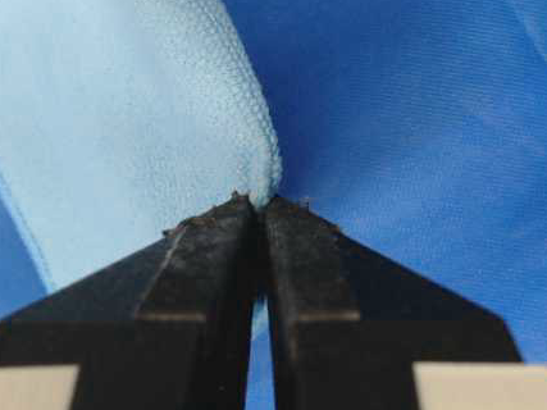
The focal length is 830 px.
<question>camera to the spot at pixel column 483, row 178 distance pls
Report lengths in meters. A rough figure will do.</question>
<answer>0.28 m</answer>
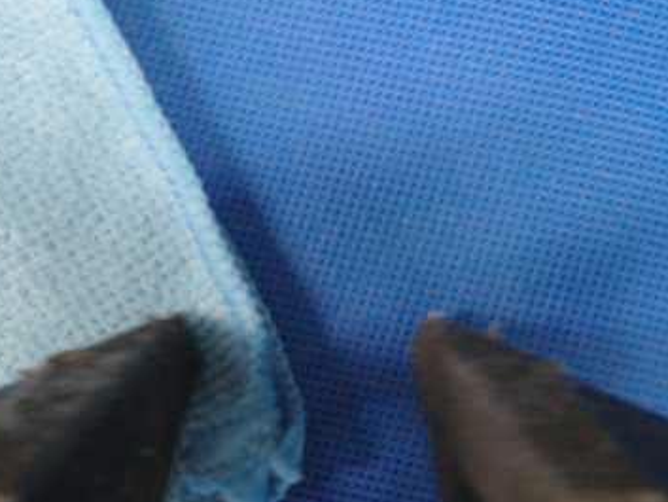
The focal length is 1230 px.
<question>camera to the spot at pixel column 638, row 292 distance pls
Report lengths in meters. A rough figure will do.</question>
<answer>0.17 m</answer>
